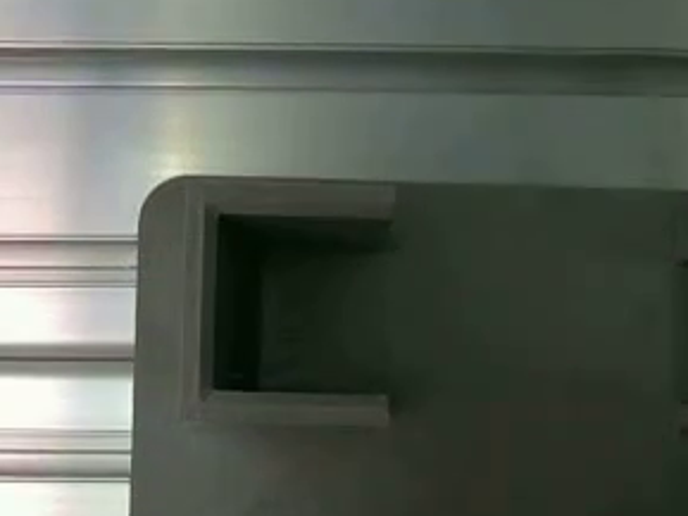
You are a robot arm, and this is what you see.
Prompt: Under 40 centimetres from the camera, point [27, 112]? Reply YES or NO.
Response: YES

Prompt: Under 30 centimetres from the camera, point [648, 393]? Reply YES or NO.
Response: YES

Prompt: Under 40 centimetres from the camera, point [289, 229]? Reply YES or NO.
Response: YES

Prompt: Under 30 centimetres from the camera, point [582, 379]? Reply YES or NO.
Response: YES

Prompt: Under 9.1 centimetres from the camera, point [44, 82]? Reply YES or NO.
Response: NO

